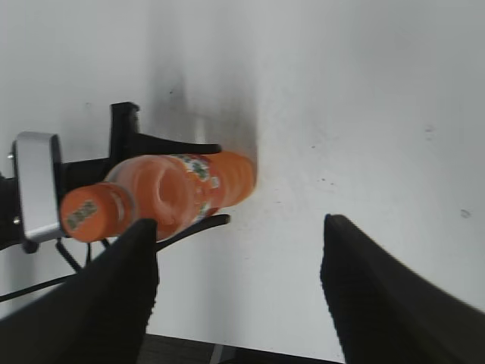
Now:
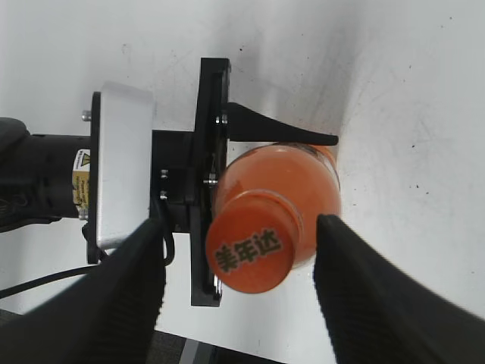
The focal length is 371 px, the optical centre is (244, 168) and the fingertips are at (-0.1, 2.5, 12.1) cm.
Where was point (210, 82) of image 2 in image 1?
[120, 120]
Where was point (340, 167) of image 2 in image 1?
[261, 173]
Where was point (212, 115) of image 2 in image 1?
[122, 143]
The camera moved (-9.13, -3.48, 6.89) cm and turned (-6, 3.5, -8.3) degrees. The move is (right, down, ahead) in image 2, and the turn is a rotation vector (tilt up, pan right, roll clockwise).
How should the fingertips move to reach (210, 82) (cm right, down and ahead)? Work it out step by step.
In image 1: (120, 120)
Lens distortion: small
With the camera's turn undone = (120, 120) rotated by (6, -3.5, 8.3) degrees = (103, 58)
Disparity in x = 103 - 210 = -107 px
Pixels from centre = 103 - 244 = -141 px
Depth = (focal length * move right - pixels from centre * move ahead) / disparity = (371 * (-9.13) - (-141) * 6.89) / (-107) = (-3387.23 - (-971.49)) / (-107) = -2415.74 / (-107) = 22.6 cm
Right of the camera = (x - centre x) * depth / focal length = (210 - 244) * 22.6 / 371 = -2.1 cm
Down from the camera = (y - centre y) * depth / focal length = (82 - 168) * 22.6 / 371 = -5.2 cm
Offset = (right, down, depth) - fingertips = (-2.1, -5.2, 22.6) - (-0.1, 2.5, 12.1) = (-2.0, -7.7, 10.5) cm
Would closing now pinch that exact spot? no
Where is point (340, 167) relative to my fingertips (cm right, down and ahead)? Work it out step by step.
In image 1: (261, 173)
Lens distortion: small
With the camera's turn undone = (261, 173) rotated by (6, -3.5, 8.3) degrees = (240, 135)
Disparity in x = 240 - 340 = -100 px
Pixels from centre = 240 - 244 = -4 px
Depth = (focal length * move right - pixels from centre * move ahead) / disparity = (371 * (-9.13) - (-4) * 6.89) / (-100) = (-3387.23 - (-27.56)) / (-100) = -3359.67 / (-100) = 33.6 cm
Right of the camera = (x - centre x) * depth / focal length = (340 - 244) * 33.6 / 371 = 8.7 cm
Down from the camera = (y - centre y) * depth / focal length = (167 - 168) * 33.6 / 371 = -0.1 cm
Offset = (right, down, depth) - fingertips = (8.7, -0.1, 33.6) - (-0.1, 2.5, 12.1) = (8.8, -2.6, 21.5) cm
Would closing now pinch that exact spot? no
